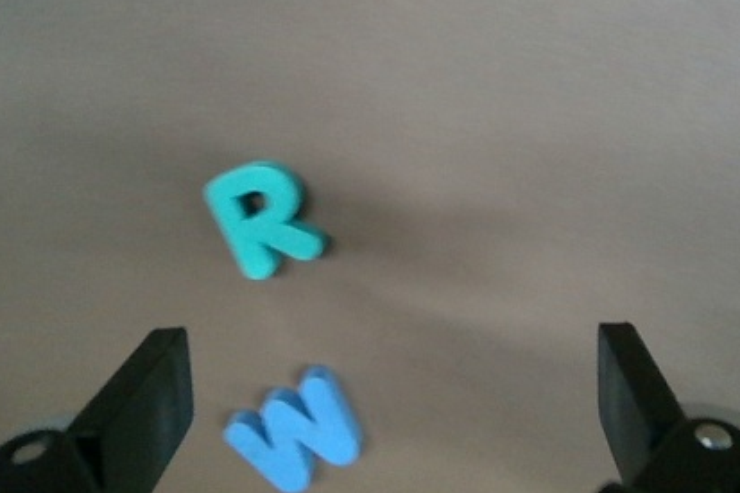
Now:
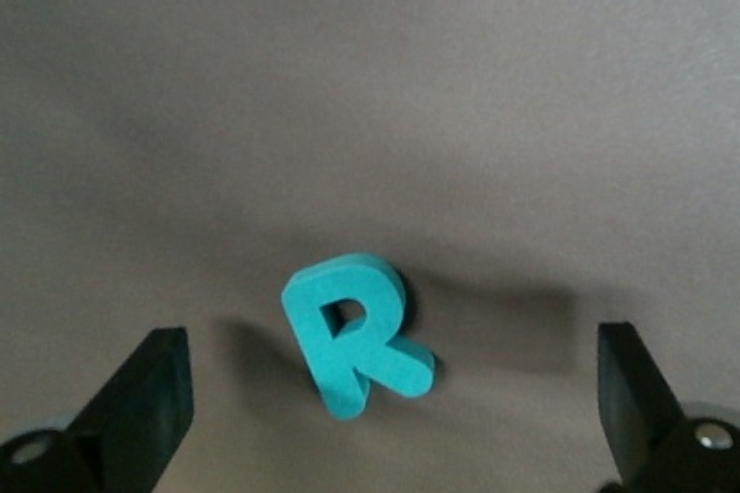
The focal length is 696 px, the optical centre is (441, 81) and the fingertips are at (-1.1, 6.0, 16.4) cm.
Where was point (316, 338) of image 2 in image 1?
[230, 219]
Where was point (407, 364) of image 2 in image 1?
[302, 238]
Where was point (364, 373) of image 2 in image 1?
[268, 244]
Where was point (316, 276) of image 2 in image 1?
[232, 176]
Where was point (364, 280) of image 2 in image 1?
[269, 179]
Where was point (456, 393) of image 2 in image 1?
[344, 260]
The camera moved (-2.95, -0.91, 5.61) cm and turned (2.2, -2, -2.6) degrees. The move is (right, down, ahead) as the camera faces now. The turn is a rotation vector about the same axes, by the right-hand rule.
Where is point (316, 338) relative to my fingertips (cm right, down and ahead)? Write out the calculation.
Same point in image 1: (230, 219)
Lens distortion: small
Without the rotation = (230, 219) rotated by (-2.2, 2, 2.6) degrees = (248, 236)
Parallax in y = 236 - 338 = -102 px
Pixels from centre = 236 - 81 = 155 px
Depth = (focal length · move down - pixels from centre · move ahead) / parallax = (696 · (-0.91) - 155 · 5.61) / (-102) = (-633.36 - 869.55) / (-102) = -1502.91 / (-102) = 14.7 cm
Right of the camera = (x - centre x) · depth / focal length = (316 - 441) · 14.7 / 696 = -2.6 cm
Down from the camera = (y - centre y) · depth / focal length = (338 - 81) · 14.7 / 696 = 5.4 cm
Offset = (right, down, depth) - fingertips = (-2.6, 5.4, 14.7) - (-1.1, 6.0, 16.4) = (-1.5, -0.6, -1.7) cm
Between the fingers? yes
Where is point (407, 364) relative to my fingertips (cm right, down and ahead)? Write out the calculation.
Same point in image 1: (302, 238)
Lens distortion: small
Without the rotation = (302, 238) rotated by (-2.2, 2, 2.6) degrees = (318, 259)
Parallax in y = 259 - 364 = -105 px
Pixels from centre = 259 - 81 = 178 px
Depth = (focal length · move down - pixels from centre · move ahead) / parallax = (696 · (-0.91) - 178 · 5.61) / (-105) = (-633.36 - 998.58) / (-105) = -1631.94 / (-105) = 15.5 cm
Right of the camera = (x - centre x) · depth / focal length = (407 - 441) · 15.5 / 696 = -0.8 cm
Down from the camera = (y - centre y) · depth / focal length = (364 - 81) · 15.5 / 696 = 6.3 cm
Offset = (right, down, depth) - fingertips = (-0.8, 6.3, 15.5) - (-1.1, 6.0, 16.4) = (0.3, 0.3, -0.9) cm
Between the fingers? yes
